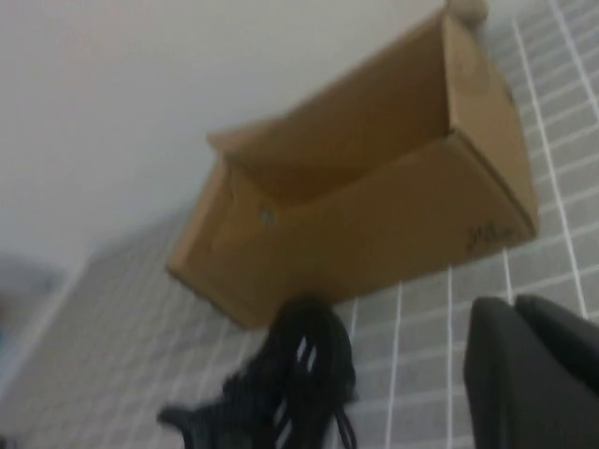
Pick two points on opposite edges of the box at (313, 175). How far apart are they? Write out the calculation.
True size: about 34.0 cm
Opposite edges: (191, 214), (517, 112)
Size in pixels = sqrt((517 - 191)^2 + (214 - 112)^2) = 342 px
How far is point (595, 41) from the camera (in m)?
0.558
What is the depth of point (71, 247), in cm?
117.1
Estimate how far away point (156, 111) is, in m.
0.913
